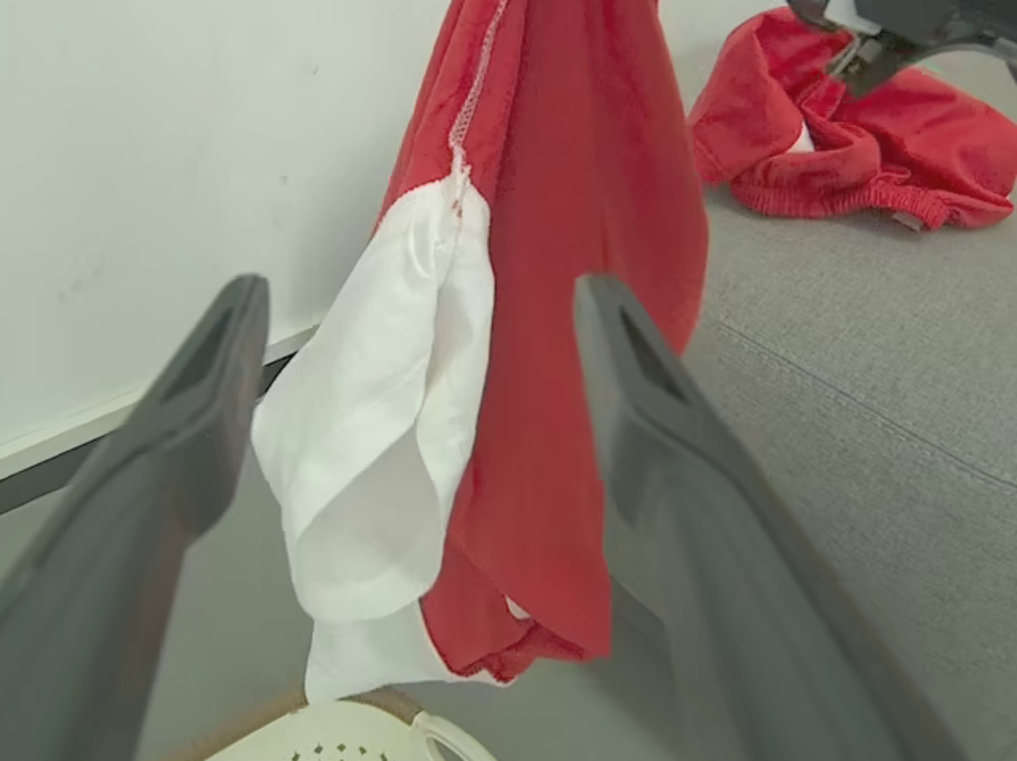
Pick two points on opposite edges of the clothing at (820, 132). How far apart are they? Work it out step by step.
Real size ≈ 20.8 cm
Endpoints: (709, 79), (1001, 218)
Size in pixels = √((1001 - 709)² + (218 - 79)²) = 323 px
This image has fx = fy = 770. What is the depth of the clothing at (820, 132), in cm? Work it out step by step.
Depth = focal length × real size / size in pixels = 770 × 20.8 / 323 = 49.6 cm
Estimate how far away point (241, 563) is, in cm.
67.4
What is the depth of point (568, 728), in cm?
57.8
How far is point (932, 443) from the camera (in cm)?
40.0
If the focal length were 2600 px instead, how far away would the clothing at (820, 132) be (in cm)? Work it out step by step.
Depth = focal length × real size / size in pixels = 2600 × 20.8 / 323 = 167.4 cm
